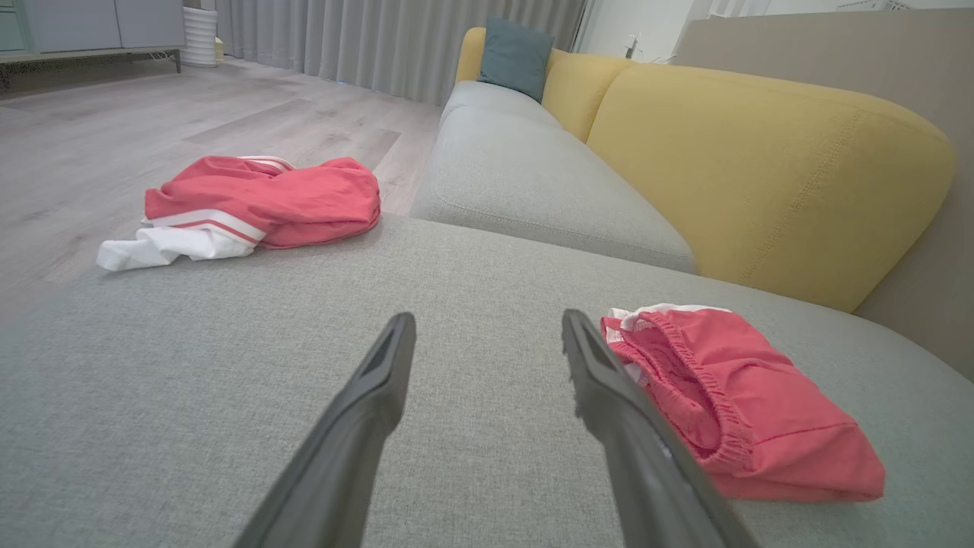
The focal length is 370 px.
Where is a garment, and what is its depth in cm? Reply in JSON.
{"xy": [779, 446], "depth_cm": 21.5}
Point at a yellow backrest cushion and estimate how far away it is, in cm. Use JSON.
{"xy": [793, 172], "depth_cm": 61.3}
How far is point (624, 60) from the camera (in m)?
1.540
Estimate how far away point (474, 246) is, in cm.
43.4
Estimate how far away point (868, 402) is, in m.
0.339
